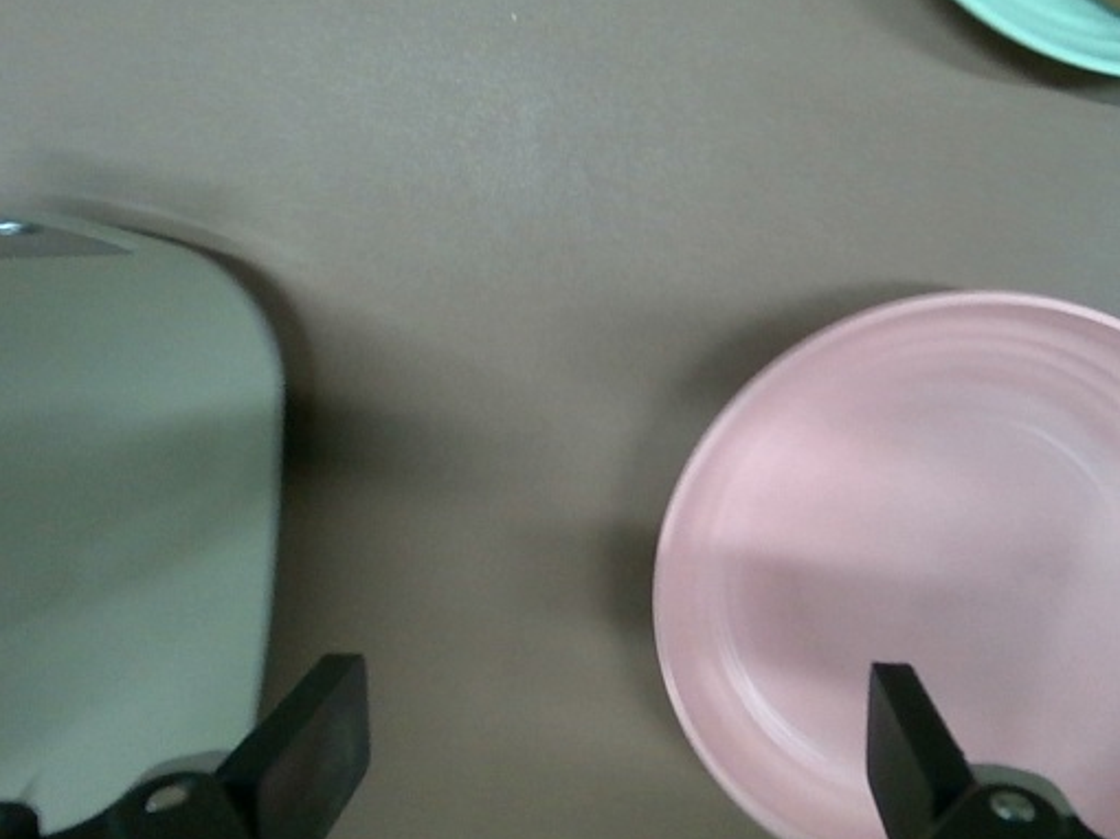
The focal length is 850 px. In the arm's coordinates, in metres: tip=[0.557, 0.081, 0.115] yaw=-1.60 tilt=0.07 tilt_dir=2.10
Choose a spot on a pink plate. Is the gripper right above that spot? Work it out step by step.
Pink plate: pixel (995, 493)
Where the gripper would land: (661, 535)
Gap right in the picture ≈ 0.111 m
Gap up in the picture ≈ 0.009 m
Picture right, in the arm's axes = (cos(yaw), sin(yaw)) = (cos(-1.60), sin(-1.60)) = (-0.029, -1.000)
Picture up, in the arm's axes = (-sin(yaw), cos(yaw)) = (1.000, -0.029)
Move = gap right × picture right + gap up × picture up = 0.111 × (-0.029, -1.000) + 0.009 × (1.000, -0.029) = (0.006, -0.111) m
Goal = tip + move = (0.557, 0.081) + (0.006, -0.111) = (0.563, -0.030) m
Length of the move = √(0.006² + (-0.111)²) = 0.111 m
Lined up (within 0.02 m)? 0.111 ≥ 0.02, so no
